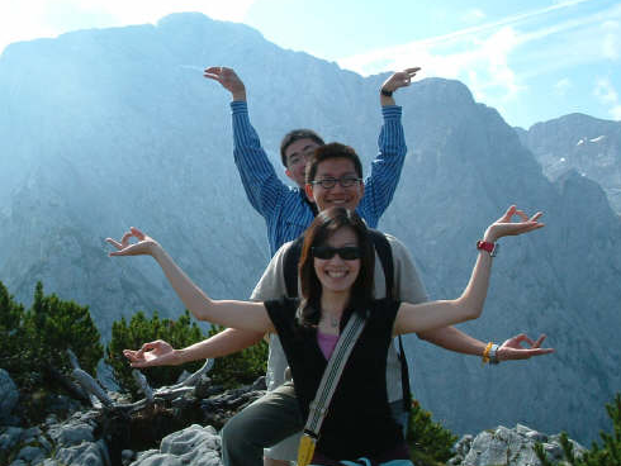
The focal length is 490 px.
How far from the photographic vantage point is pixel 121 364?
12.4 meters

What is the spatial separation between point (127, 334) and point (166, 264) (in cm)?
1147

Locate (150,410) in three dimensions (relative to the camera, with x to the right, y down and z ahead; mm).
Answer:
(-3102, 3444, 9465)

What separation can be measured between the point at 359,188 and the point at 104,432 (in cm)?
843

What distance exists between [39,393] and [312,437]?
1221cm

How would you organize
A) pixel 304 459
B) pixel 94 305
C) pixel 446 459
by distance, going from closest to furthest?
pixel 304 459, pixel 446 459, pixel 94 305

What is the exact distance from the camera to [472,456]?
12689 millimetres

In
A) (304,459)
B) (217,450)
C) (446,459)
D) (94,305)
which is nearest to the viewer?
(304,459)

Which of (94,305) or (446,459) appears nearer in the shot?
(446,459)

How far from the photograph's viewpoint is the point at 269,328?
2.83 meters

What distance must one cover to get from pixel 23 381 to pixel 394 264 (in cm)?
1292

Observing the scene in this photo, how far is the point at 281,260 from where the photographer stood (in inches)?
122

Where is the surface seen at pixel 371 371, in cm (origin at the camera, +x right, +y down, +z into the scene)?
(33, 74, 266)

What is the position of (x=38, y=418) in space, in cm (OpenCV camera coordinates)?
(-640, 437, 1145)

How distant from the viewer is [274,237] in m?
4.07

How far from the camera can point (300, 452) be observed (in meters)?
2.49

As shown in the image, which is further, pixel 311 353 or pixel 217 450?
pixel 217 450

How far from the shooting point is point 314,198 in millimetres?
3309

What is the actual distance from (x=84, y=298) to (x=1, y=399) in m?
61.3

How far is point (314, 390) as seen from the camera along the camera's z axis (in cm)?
265

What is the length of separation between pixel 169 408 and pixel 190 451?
123 inches

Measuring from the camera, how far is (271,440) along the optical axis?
9.22 ft

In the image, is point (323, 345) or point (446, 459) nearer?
point (323, 345)
